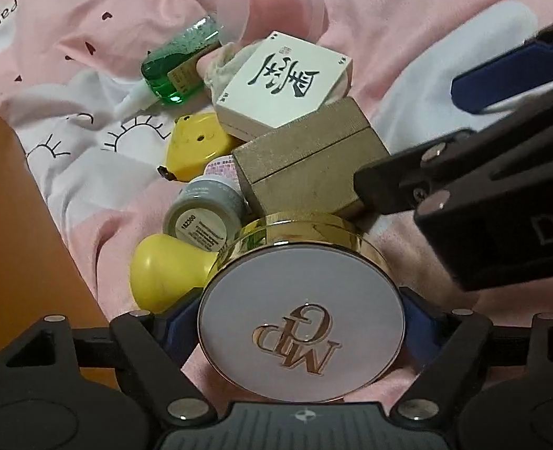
- spatial distance pixel (293, 172) to pixel (364, 54) (mm): 123
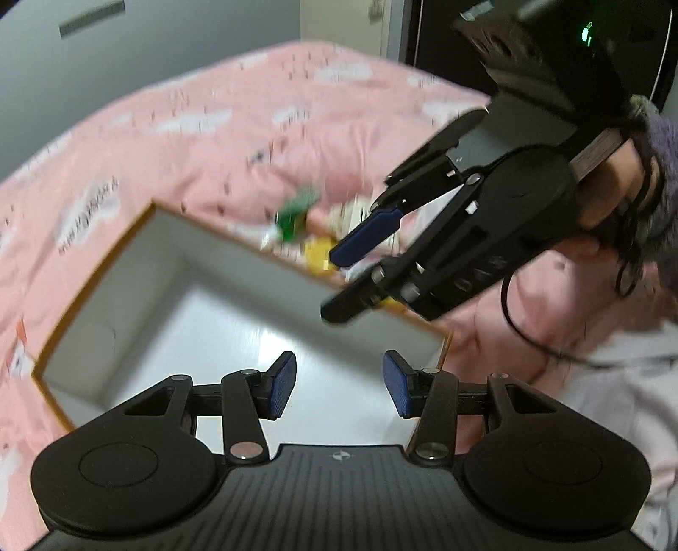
- spatial distance pixel (394, 57) to pixel (477, 70) (mm): 601
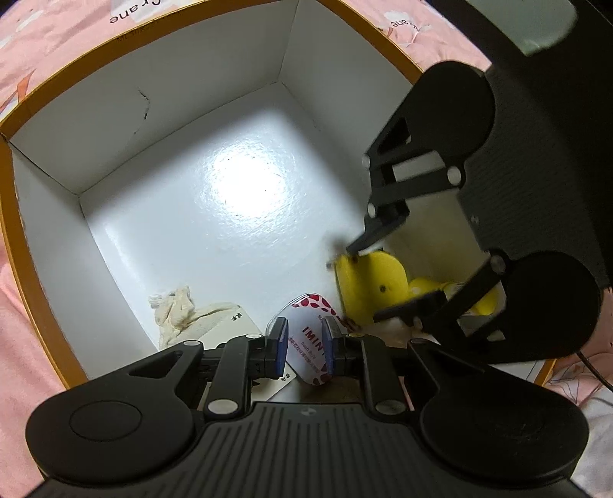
- spatial distance pixel (511, 398) to pixel (163, 149) (mm): 250
